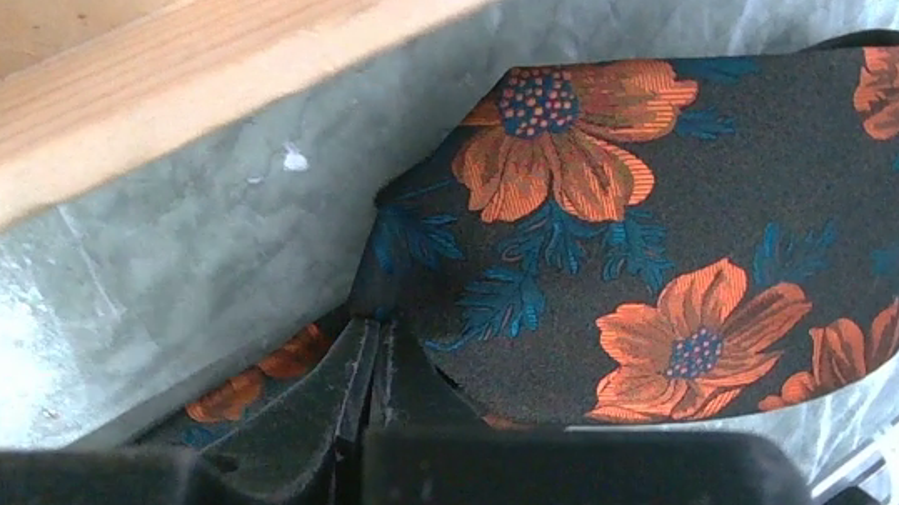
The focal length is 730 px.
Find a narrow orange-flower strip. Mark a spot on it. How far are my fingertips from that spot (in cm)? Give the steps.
Where the fingertips would meet: at (383, 331), depth ~ 14.9 cm
Narrow orange-flower strip: at (686, 344), depth ~ 15.5 cm
Ahead = object depth - fingertip depth = 15.5 - 14.9 = 0.6 cm
Right of the fingertips ~ 6.5 cm
Down from the fingertips ~ 0.4 cm
Distance = sqrt(ahead**2 + right**2 + down**2) = sqrt(0.6**2 + 6.5**2 + 0.4**2) = 6.5 cm
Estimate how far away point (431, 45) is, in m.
0.137
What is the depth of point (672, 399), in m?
0.160
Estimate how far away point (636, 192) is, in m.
0.143
